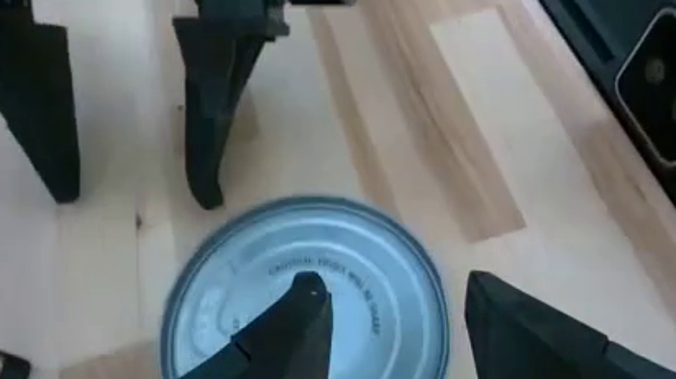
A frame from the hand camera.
| gripper advance to level with the blue-grey pull-tab tin at pixel 324,235 | 2.1 inches |
| the blue-grey pull-tab tin at pixel 324,235 lateral displacement | Left by 0.7 inches |
